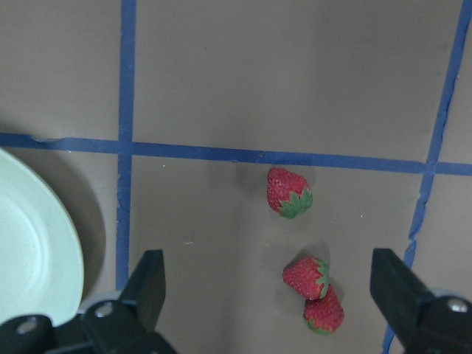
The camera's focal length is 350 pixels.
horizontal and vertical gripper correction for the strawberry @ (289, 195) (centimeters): right by 2, up by 1
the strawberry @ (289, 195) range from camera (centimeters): 24
